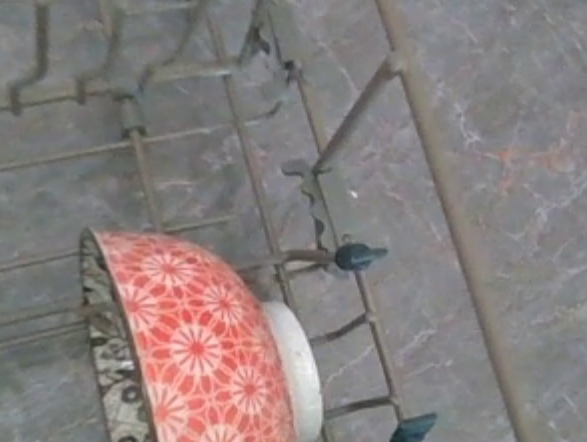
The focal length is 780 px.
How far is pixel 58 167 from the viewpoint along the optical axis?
350mm

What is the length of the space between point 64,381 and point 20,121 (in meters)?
0.117

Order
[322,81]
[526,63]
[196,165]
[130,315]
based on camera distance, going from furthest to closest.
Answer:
[526,63] > [322,81] > [196,165] > [130,315]

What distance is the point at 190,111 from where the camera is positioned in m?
0.371

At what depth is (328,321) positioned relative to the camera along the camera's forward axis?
355mm

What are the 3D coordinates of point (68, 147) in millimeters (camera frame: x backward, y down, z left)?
(-353, -33, 100)

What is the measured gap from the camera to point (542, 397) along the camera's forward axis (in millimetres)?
366

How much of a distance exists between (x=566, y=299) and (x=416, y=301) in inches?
3.17

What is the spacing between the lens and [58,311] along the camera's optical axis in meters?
0.327

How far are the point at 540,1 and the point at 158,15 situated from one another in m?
0.214

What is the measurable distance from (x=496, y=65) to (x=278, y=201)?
0.147m

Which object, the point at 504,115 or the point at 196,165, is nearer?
the point at 196,165

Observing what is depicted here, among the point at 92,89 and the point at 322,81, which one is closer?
the point at 92,89

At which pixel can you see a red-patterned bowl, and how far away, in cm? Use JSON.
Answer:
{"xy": [202, 409], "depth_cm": 19.4}

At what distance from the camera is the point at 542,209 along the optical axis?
1.303ft

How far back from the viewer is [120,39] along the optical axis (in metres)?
0.374

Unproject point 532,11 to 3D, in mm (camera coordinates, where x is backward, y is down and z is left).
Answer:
(-435, -117, -134)

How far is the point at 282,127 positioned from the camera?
0.379m
